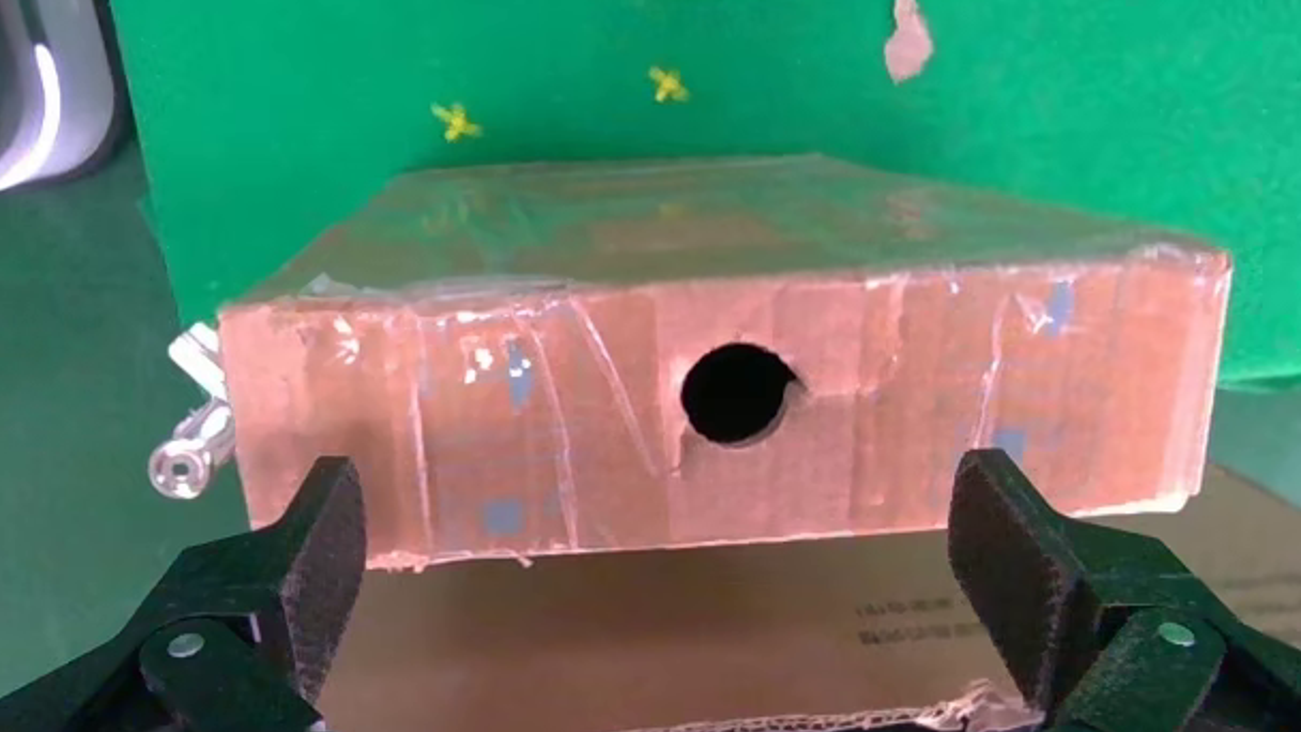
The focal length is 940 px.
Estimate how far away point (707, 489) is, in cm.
16.2
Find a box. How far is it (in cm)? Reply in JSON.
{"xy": [617, 354], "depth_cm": 15.1}
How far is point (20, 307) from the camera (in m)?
0.385
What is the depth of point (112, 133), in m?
0.361
